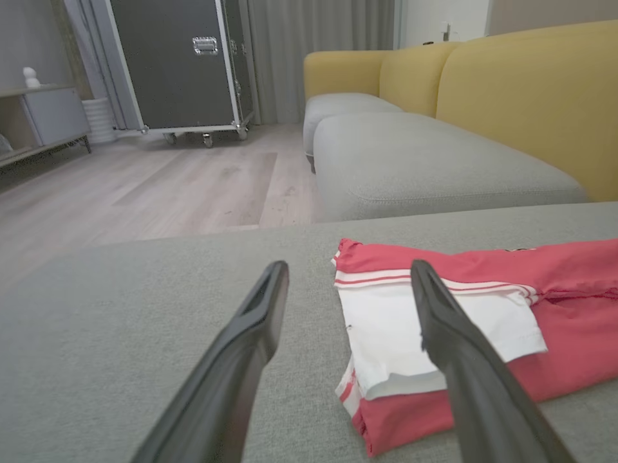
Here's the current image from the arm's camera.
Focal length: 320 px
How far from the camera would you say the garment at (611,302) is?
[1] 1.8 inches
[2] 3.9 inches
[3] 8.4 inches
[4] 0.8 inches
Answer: 3
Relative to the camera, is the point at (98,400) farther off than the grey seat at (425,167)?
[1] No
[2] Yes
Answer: 1
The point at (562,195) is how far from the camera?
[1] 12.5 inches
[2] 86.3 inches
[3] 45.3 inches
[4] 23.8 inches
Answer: 4
